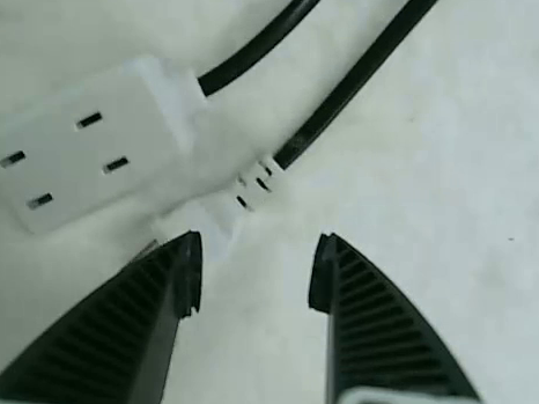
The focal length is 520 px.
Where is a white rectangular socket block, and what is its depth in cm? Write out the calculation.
Pixel: (82, 149)
Endpoints: (71, 86), (124, 193)
Apparent size = √((124 - 71)² + (193 - 86)²) = 119 px
Actual size ≈ 3.3 cm
Distance = focal length · actual size / apparent size = 520 · 3.3 / 119 = 14.4 cm
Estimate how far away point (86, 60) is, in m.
0.139
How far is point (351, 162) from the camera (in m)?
0.145
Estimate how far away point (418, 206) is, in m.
0.148
